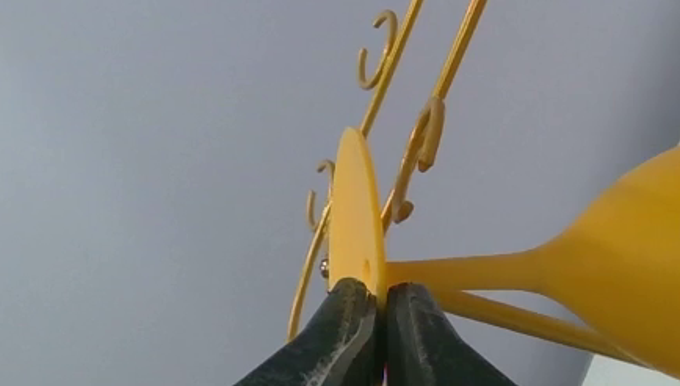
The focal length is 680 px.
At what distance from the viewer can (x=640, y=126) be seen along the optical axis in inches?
26.44

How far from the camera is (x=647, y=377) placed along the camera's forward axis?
0.554 meters

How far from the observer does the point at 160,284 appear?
652 millimetres

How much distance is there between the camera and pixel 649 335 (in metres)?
0.163

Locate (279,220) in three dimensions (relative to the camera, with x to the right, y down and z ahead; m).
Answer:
(-0.056, 0.027, 0.652)

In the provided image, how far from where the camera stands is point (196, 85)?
622mm

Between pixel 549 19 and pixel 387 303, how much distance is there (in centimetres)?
58.1

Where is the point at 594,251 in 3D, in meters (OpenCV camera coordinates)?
(0.065, 0.015, 0.166)

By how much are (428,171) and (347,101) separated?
0.105m

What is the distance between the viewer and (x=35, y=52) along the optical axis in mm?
605

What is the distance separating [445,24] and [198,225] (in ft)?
0.980

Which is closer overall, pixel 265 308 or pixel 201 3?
pixel 201 3

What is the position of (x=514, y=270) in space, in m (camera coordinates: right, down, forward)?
(0.044, 0.020, 0.167)

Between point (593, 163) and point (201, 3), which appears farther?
point (593, 163)

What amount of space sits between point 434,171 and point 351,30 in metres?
0.156

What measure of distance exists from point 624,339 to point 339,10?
50.5 centimetres

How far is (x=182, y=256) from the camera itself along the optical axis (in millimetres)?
649

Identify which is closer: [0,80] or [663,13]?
[0,80]

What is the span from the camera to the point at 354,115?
64.1cm

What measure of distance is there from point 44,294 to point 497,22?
0.494 metres

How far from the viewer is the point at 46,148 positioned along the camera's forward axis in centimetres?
62.0
